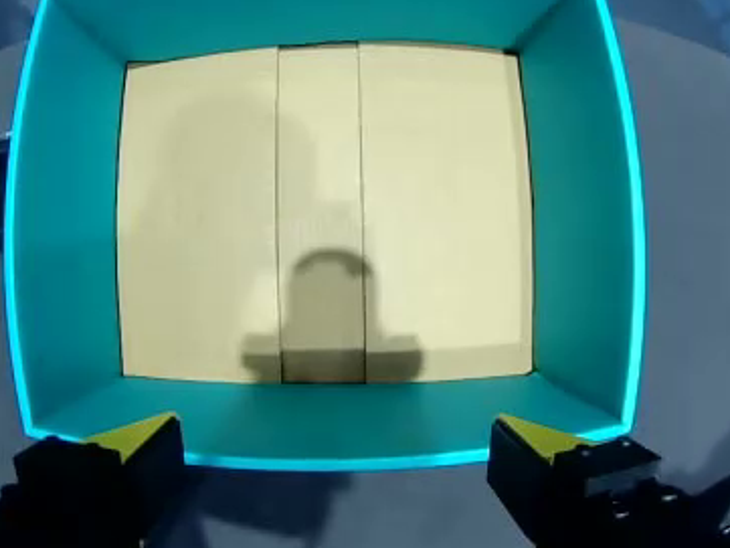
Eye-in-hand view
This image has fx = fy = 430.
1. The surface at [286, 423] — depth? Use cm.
24.7 centimeters
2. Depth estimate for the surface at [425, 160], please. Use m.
0.333 meters
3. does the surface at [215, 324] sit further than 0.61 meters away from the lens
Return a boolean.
False
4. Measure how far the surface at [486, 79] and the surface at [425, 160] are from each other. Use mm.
95 millimeters
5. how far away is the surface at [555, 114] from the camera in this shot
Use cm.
28.7 centimeters
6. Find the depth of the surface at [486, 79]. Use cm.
33.3 centimeters
